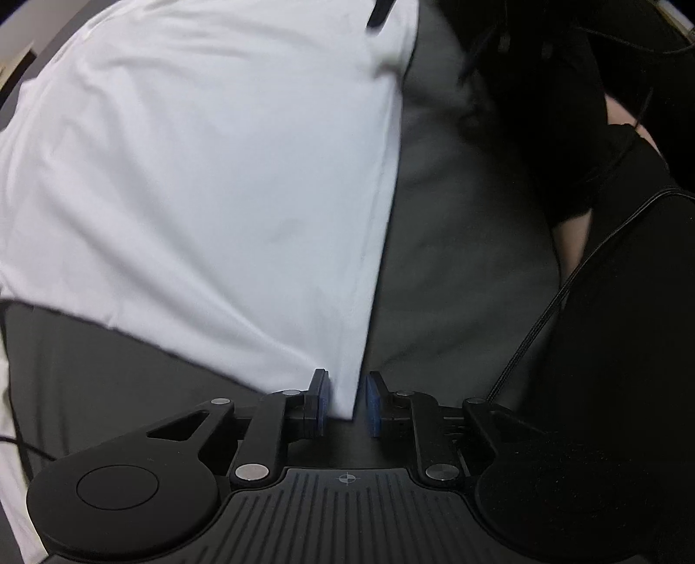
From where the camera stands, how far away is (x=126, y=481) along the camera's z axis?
0.050 meters

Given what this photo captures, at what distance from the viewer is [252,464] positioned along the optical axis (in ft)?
0.206

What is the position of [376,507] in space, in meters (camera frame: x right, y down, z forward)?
(0.006, 0.039, 0.052)

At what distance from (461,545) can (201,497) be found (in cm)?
4.9

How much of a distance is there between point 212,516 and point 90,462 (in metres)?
0.036

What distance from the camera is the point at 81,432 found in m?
0.148

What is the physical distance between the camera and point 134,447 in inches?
2.38

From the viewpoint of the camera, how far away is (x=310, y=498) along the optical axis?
0.177 feet

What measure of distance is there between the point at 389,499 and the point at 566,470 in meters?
0.042

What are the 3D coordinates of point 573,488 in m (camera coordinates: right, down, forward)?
(0.049, 0.040, 0.048)

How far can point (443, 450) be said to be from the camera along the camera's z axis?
69mm

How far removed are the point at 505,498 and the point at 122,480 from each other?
79 mm

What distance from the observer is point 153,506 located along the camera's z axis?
4.6cm

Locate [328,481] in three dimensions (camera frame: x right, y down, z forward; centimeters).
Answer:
(-0.3, 3.7, 5.9)

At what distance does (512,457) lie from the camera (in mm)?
61

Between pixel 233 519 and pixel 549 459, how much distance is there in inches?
2.72

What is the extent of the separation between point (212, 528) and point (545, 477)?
2.70 inches

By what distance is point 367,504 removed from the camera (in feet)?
0.173
